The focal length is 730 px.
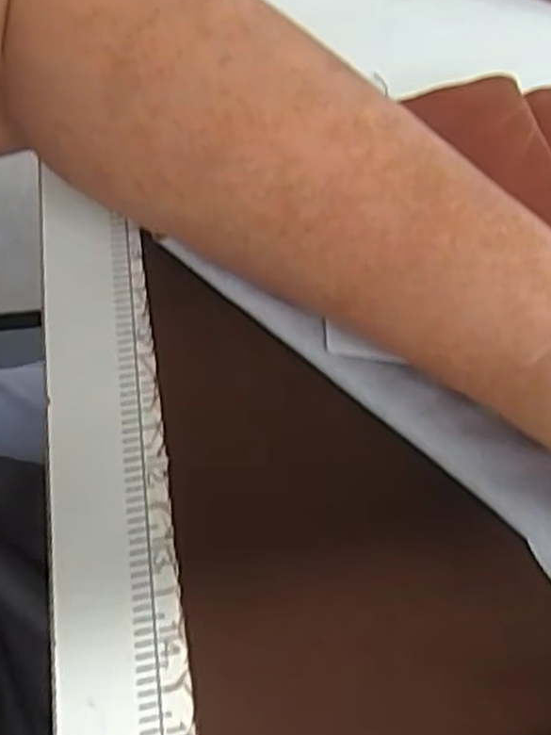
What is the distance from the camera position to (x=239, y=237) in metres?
0.212

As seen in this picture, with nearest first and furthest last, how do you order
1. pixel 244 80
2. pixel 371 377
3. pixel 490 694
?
pixel 244 80 → pixel 490 694 → pixel 371 377

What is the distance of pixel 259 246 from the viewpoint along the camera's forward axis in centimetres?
21.2

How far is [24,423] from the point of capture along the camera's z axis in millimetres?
438

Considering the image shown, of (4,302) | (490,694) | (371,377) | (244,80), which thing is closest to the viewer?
(244,80)

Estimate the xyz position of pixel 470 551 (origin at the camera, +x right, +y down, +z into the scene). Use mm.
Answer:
(59, 54, 221)

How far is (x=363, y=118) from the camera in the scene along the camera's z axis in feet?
0.633

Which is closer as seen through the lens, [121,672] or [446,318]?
[446,318]

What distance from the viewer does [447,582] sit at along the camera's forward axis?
8.59 inches

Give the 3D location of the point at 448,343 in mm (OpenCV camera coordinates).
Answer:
(48, -7, 196)

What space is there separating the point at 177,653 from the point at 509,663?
9.5 centimetres

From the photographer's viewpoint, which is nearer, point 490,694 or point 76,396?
point 490,694

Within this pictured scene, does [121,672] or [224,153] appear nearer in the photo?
[224,153]

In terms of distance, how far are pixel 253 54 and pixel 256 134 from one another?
0.022 m

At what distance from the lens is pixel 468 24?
0.342 meters

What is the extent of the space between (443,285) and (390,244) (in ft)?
0.059

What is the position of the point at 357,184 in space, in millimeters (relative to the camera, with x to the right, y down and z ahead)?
(22, -49, 190)

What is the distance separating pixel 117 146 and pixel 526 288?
11.8cm

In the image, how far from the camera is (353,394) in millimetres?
240

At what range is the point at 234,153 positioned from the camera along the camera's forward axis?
0.638 feet

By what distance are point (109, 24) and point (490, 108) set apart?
147mm

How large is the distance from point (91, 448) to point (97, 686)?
2.66 inches

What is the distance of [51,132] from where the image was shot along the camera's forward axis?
0.212m
